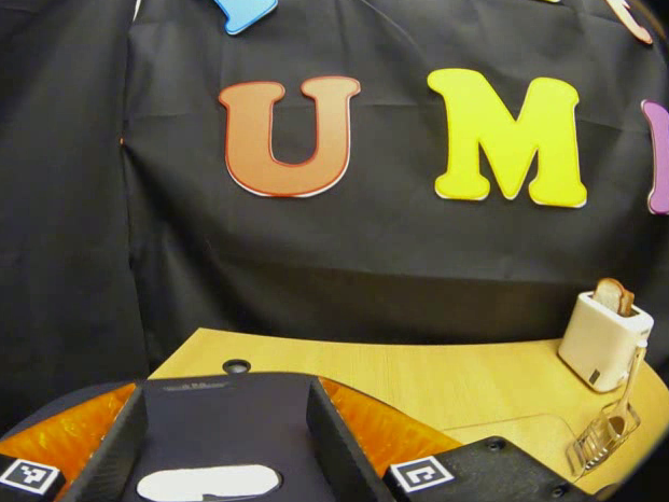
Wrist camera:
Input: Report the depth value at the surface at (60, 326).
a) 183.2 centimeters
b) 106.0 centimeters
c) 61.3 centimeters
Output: c
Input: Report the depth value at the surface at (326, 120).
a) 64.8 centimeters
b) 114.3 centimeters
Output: a
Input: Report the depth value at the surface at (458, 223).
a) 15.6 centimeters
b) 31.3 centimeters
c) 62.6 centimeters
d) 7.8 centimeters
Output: c
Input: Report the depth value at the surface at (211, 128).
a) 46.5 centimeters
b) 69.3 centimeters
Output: b
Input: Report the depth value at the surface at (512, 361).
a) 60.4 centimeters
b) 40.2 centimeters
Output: a
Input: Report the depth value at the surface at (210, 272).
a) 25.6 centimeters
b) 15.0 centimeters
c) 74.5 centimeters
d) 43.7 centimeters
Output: c
